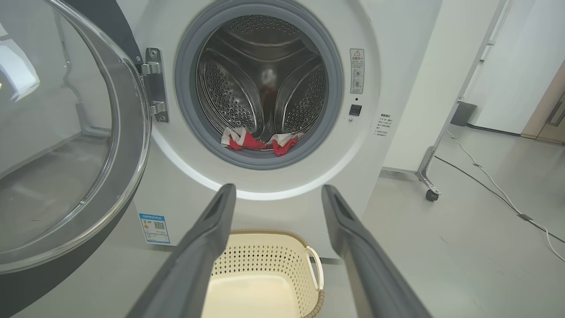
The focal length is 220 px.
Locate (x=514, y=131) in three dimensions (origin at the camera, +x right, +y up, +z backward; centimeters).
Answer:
(319.2, 54.4, -284.6)

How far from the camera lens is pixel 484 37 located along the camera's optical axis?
2.745 feet

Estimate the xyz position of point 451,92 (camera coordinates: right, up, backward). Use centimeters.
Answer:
(76.0, 35.8, -95.7)

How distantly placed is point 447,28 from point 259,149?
3.094 ft

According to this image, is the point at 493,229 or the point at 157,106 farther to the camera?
the point at 493,229

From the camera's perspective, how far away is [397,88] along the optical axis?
1.303ft

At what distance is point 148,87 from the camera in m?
0.410

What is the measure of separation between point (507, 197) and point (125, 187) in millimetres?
1823

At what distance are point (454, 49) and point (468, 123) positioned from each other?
8.551 feet

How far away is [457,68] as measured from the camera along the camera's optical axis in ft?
2.972

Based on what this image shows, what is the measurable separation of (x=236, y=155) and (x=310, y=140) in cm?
16.6

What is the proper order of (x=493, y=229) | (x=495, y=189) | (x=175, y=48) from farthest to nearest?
(x=495, y=189), (x=493, y=229), (x=175, y=48)

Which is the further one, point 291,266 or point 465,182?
point 465,182

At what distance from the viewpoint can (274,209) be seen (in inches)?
21.50

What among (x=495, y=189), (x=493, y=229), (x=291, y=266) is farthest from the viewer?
(x=495, y=189)

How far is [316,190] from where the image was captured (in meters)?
0.508

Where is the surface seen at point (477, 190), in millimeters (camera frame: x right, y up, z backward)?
(1168, -118, -1269)

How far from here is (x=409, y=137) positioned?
108.0 centimetres

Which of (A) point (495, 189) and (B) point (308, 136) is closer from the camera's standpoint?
(B) point (308, 136)

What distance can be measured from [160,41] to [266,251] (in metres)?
0.500

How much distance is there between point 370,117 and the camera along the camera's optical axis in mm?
426

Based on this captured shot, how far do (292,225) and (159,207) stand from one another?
1.127 feet

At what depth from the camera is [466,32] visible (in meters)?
0.835
